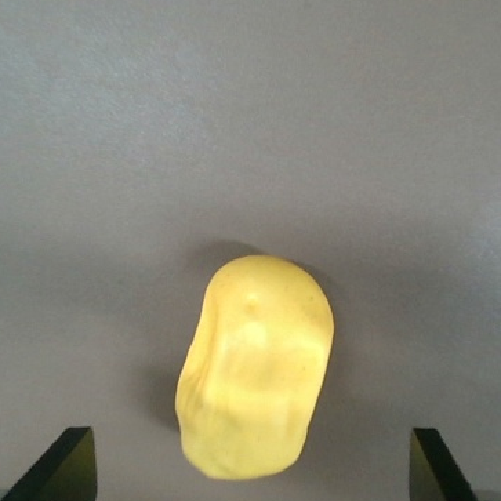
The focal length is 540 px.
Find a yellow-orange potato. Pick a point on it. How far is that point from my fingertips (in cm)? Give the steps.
Where the fingertips would meet: pixel (253, 463), depth ≈ 16.4 cm
Yellow-orange potato: pixel (254, 366), depth ≈ 17.5 cm
Forward = object depth - fingertip depth = 17.5 - 16.4 = 1.1 cm
Right of the fingertips ≈ 0.0 cm
Down from the fingertips ≈ -2.8 cm
Total distance = √(forward² + right² + down²) = √(1.1² + 0.0² + (-2.8)²) = 3.0 cm
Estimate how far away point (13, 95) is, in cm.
21.4
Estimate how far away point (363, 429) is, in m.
0.24
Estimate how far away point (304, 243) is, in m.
0.23
